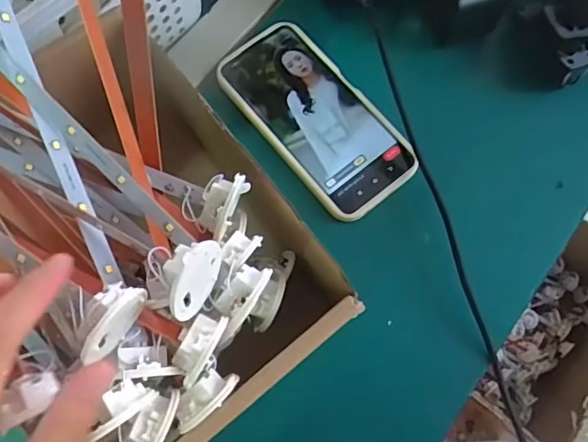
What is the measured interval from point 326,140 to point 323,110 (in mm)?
25

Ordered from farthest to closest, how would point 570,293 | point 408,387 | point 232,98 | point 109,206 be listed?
1. point 570,293
2. point 232,98
3. point 408,387
4. point 109,206

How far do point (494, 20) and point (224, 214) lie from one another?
29.1 cm

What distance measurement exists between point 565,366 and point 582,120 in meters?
0.730

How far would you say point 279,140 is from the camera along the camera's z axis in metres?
0.386

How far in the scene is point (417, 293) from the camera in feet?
1.176

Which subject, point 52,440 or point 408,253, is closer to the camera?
point 52,440

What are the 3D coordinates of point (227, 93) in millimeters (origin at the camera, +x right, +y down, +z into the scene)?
(-52, -100, 398)

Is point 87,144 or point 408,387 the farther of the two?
point 408,387

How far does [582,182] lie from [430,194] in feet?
0.398

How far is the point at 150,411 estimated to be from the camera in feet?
0.803

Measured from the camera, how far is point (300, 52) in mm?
406

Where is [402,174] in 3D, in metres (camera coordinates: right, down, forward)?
(0.080, -0.035, 0.378)

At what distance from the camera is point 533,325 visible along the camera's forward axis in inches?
39.26

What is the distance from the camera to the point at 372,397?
347mm

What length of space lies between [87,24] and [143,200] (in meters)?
0.100

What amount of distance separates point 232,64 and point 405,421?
0.294 metres

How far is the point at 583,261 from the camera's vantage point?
0.998m

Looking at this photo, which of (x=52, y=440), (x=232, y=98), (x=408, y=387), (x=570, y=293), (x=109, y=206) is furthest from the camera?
(x=570, y=293)

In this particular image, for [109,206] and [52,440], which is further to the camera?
[109,206]

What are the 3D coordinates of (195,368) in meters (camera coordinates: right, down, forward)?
(-0.046, 0.068, 0.236)

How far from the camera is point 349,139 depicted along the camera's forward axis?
388 millimetres

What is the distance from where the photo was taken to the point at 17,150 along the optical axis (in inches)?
10.96
